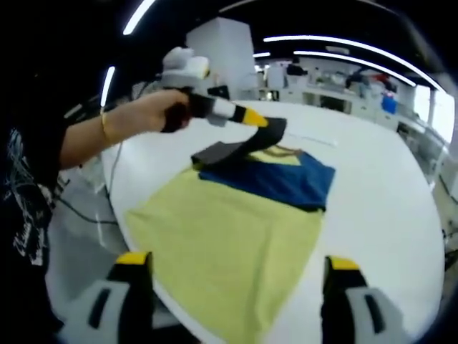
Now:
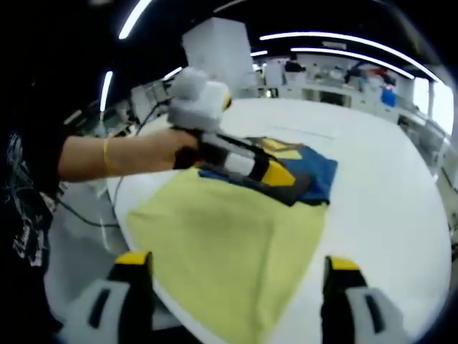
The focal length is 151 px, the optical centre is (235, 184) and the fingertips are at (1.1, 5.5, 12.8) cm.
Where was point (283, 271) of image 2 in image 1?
[280, 273]
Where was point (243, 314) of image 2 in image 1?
[242, 314]
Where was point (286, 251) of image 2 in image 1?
[283, 254]
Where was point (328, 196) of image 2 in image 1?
[324, 203]
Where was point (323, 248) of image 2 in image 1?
[318, 252]
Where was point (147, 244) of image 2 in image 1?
[147, 244]
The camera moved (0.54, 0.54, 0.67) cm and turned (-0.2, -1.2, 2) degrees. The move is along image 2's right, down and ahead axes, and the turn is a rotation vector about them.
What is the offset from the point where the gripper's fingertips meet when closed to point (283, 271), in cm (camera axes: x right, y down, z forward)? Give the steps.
Same point in image 1: (280, 273)
Lens distortion: too large to triangulate
Estimated depth: about 16.0 cm
Right of the camera: about 6.1 cm
Down from the camera: about 11.0 cm
Offset = (right, down, depth) - fingertips = (6.1, 11.0, 16.0) - (1.1, 5.5, 12.8) = (5.0, 5.5, 3.2) cm
If I closed now, would that point be between the fingertips? no
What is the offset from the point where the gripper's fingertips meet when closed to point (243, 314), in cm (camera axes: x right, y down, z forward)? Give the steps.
Same point in image 1: (242, 314)
Lens distortion: too large to triangulate
Estimated depth: about 12.7 cm
Right of the camera: about 1.0 cm
Down from the camera: about 15.1 cm
Offset = (right, down, depth) - fingertips = (1.0, 15.1, 12.7) - (1.1, 5.5, 12.8) = (-0.1, 9.6, -0.1) cm
If I closed now, would that point be between the fingertips? no
